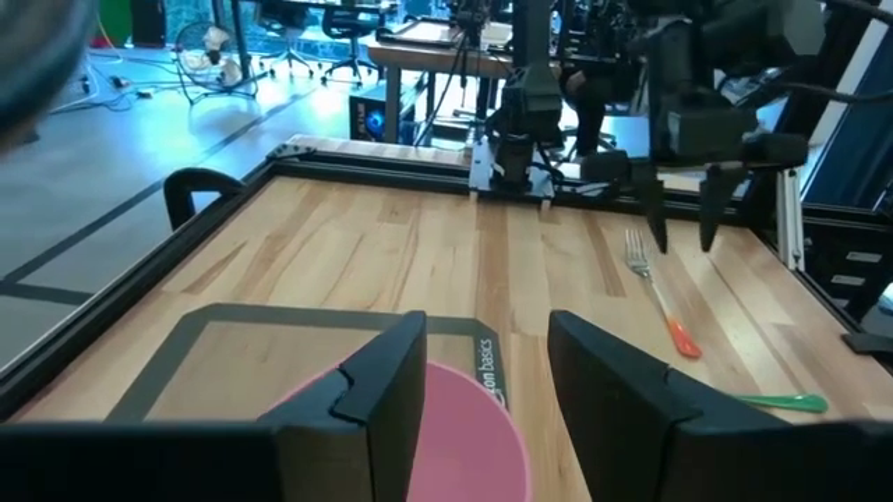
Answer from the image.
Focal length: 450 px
Input: If a marble started at the orange handle at x=687, y=347 and rolled straight toward the left edge of the photo, would it cross the photo's centre line?
Output: yes
Input: Could the gripper sweep through the whole right half of the photo and hit the green handle at x=811, y=403?
Output: yes
